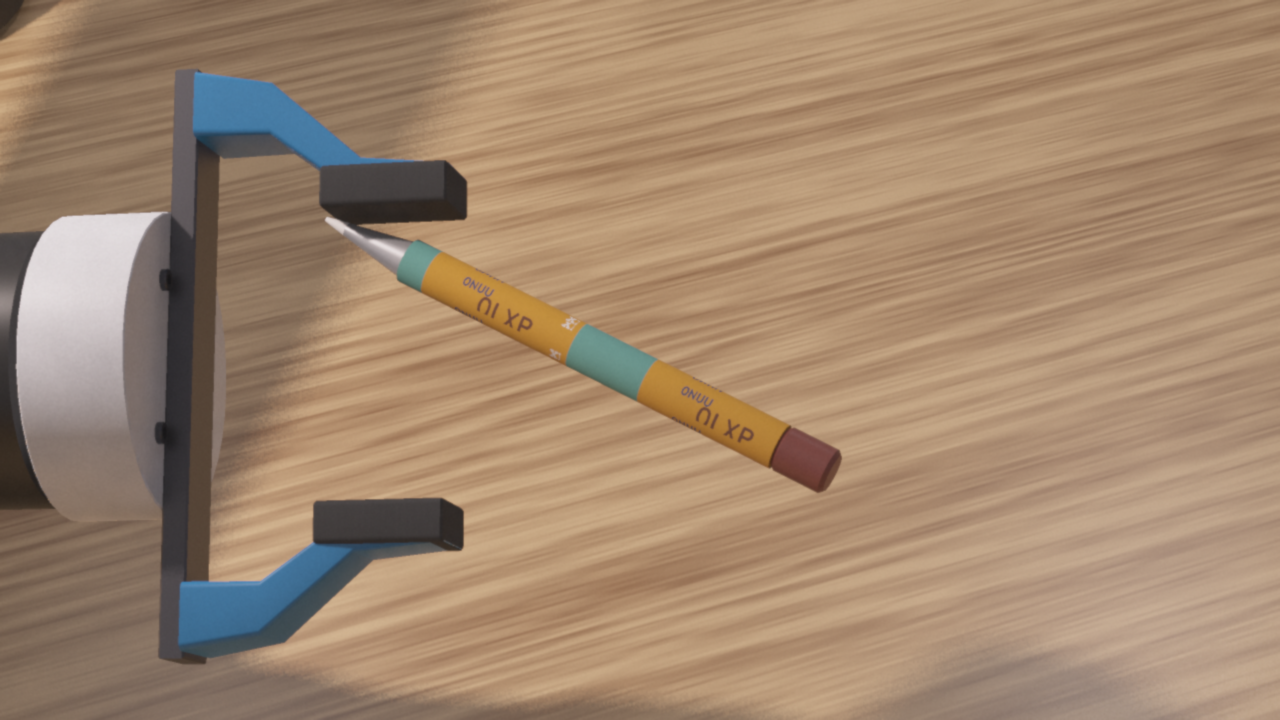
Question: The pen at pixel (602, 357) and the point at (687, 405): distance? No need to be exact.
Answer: around 2 cm

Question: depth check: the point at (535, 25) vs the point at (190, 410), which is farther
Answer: the point at (535, 25)

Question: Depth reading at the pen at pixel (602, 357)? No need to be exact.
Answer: around 64 cm

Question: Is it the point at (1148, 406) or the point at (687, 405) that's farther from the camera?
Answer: the point at (1148, 406)

